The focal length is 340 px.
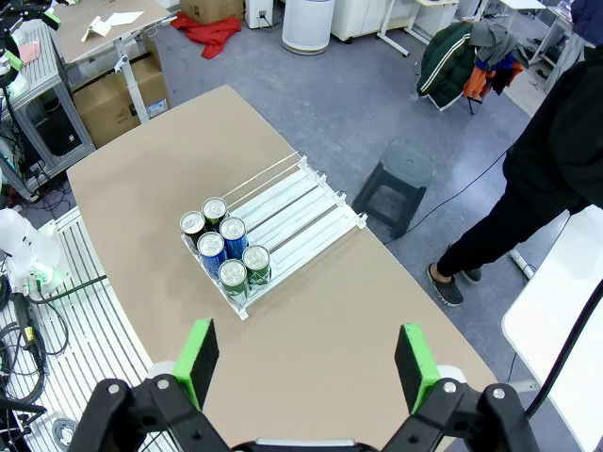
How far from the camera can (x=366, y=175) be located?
2034 mm

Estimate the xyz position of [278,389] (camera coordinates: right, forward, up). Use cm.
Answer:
(-4.5, 65.0, -31.5)

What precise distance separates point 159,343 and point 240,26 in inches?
113.74

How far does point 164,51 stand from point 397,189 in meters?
2.317

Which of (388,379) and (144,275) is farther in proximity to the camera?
(144,275)

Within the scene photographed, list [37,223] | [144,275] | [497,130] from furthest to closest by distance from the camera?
[497,130] → [37,223] → [144,275]

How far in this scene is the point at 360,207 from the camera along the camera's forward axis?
1.796 m

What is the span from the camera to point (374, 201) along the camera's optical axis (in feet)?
6.281

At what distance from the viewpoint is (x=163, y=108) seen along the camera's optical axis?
200.9 cm

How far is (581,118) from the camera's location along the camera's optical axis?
62.2 centimetres

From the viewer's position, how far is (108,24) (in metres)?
1.299

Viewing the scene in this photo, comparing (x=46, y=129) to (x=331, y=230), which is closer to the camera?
(x=331, y=230)

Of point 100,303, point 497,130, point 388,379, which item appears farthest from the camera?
point 497,130

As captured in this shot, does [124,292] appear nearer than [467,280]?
Yes

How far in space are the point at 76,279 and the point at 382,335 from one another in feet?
2.797

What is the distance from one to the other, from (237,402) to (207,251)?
31.5 cm

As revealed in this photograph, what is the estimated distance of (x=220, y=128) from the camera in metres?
0.943

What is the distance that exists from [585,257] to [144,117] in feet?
7.743

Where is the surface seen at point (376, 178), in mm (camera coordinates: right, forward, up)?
(367, 1595, 280)

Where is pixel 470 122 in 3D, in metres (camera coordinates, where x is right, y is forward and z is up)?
(1.363, 2.379, 0.909)

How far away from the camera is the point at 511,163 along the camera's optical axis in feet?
3.231

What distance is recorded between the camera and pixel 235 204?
0.834 m

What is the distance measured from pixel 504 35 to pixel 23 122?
2866 mm
